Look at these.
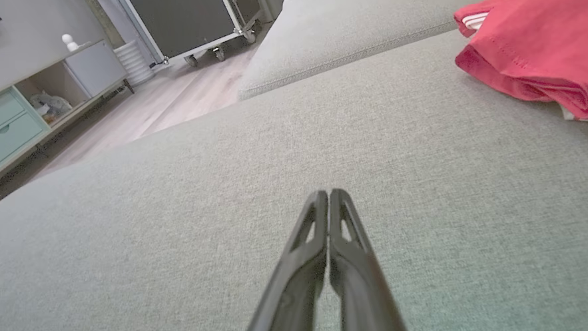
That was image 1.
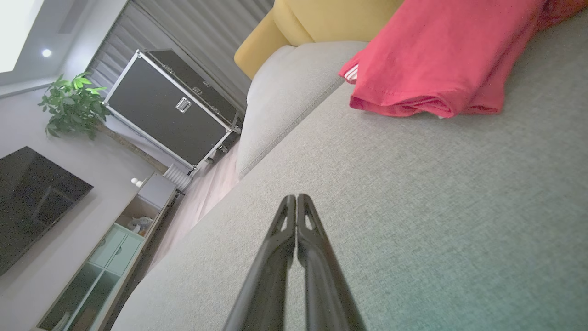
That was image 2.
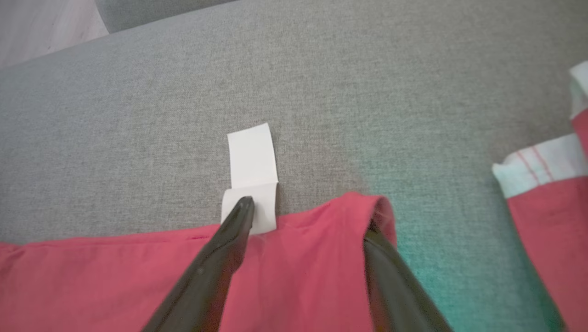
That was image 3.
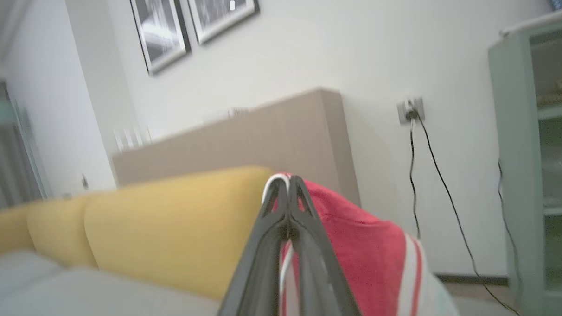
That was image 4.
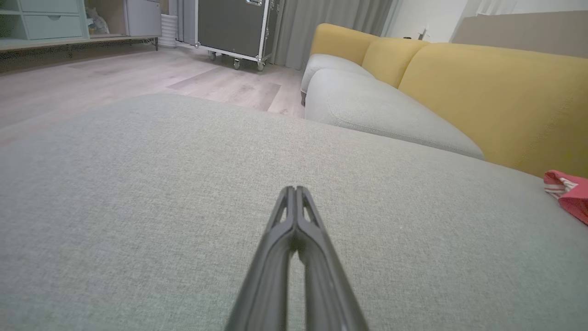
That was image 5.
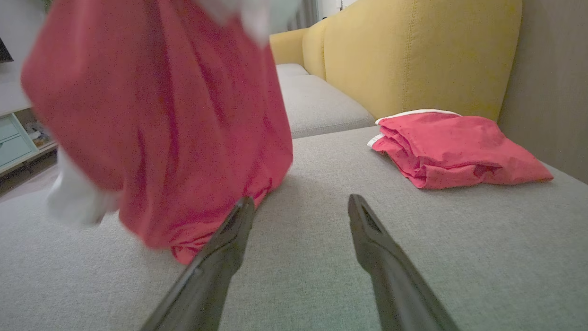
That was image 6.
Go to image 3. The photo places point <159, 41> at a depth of eighteen centimetres.
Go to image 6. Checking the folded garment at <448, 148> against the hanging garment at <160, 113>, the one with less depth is the hanging garment.
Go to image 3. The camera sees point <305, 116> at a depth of twelve centimetres.
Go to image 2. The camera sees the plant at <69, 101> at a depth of two hundred forty-nine centimetres.
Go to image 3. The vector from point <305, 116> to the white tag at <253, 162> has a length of four centimetres.
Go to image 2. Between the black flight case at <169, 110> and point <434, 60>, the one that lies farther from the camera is the black flight case at <169, 110>.
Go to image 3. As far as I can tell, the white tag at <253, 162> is twelve centimetres from the camera.
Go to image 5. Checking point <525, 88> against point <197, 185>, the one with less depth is point <197, 185>.
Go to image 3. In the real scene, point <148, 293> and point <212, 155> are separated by eight centimetres, point to point.
